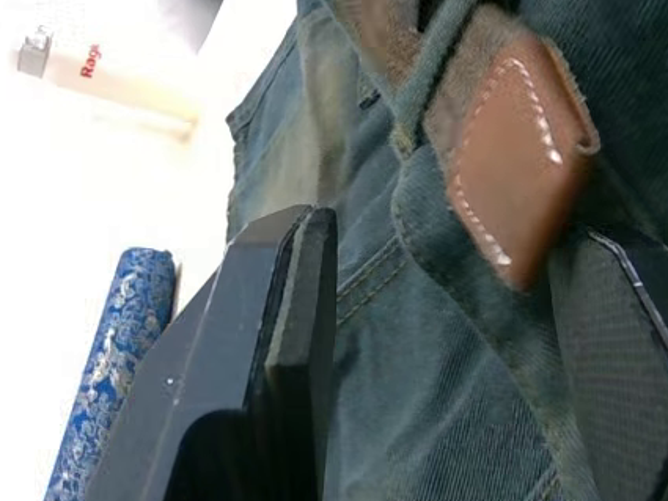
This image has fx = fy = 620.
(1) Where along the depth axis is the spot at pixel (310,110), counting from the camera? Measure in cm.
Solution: 31.7 centimeters.
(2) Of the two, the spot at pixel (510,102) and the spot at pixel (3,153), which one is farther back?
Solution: The spot at pixel (3,153).
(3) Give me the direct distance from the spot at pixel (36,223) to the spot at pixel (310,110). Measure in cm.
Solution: 47.7 centimeters.
